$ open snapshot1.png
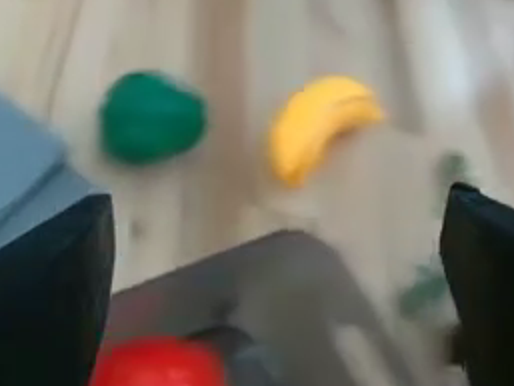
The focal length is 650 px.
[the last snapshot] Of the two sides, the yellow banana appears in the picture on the right.
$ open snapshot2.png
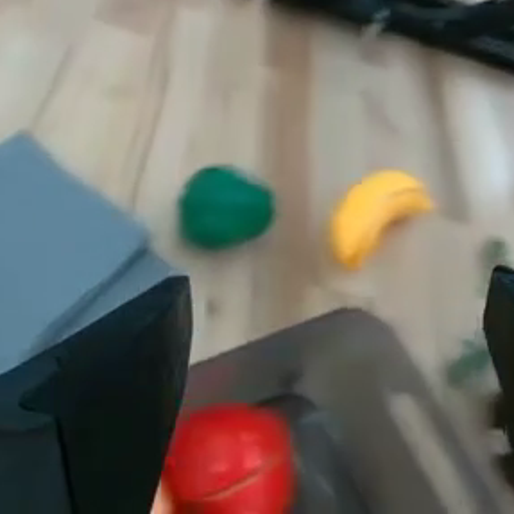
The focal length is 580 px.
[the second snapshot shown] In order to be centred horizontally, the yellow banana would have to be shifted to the left.
